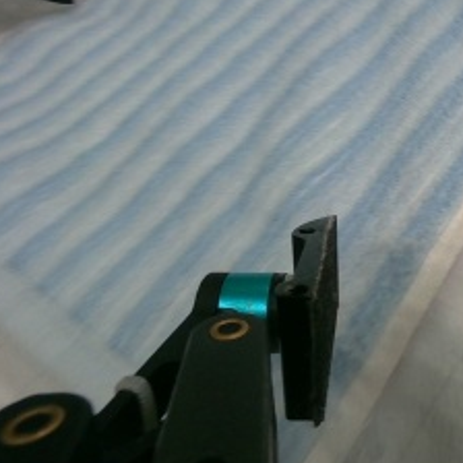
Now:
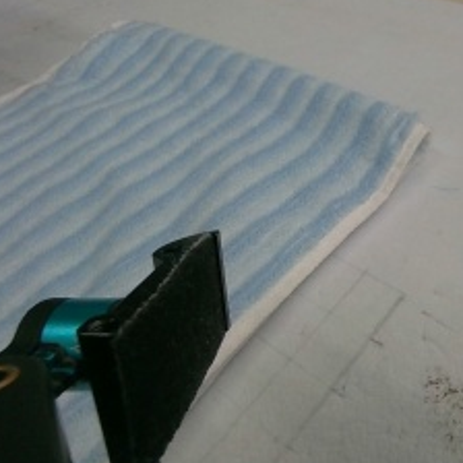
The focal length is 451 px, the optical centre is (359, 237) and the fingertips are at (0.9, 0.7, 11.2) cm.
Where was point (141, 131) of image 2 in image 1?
[253, 10]
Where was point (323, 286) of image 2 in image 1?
out of view
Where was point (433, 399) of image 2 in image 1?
out of view
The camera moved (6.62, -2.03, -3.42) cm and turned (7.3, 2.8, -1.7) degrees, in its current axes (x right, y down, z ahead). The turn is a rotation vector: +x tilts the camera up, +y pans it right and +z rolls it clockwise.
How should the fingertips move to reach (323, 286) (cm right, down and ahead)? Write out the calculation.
In image 1: out of view, so can't triangulate
Depth ≈ 18.7 cm
Right of the camera = (x − centre x) × depth / focal length = (323 − 359) × 18.7 / 451 = -1.5 cm
Down from the camera = (y − centre y) × depth / focal length = (286 − 237) × 18.7 / 451 = 2.0 cm
From the fingertips = (right, down, depth) − fingertips = (-1.5, 2.0, 18.7) − (0.9, 0.7, 11.2) = (-2.4, 1.3, 7.5) cm
Would the fingertips close on that exact spot? no
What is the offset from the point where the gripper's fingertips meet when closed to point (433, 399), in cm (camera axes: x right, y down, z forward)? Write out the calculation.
In image 1: out of view, so can't triangulate
Depth ≈ 15.4 cm
Right of the camera = (x − centre x) × depth / focal length = (433 − 359) × 15.4 / 451 = 2.5 cm
Down from the camera = (y − centre y) × depth / focal length = (399 − 237) × 15.4 / 451 = 5.5 cm
From the fingertips = (right, down, depth) − fingertips = (2.5, 5.5, 15.4) − (0.9, 0.7, 11.2) = (1.6, 4.8, 4.2) cm
Would the fingertips close on that exact spot? no
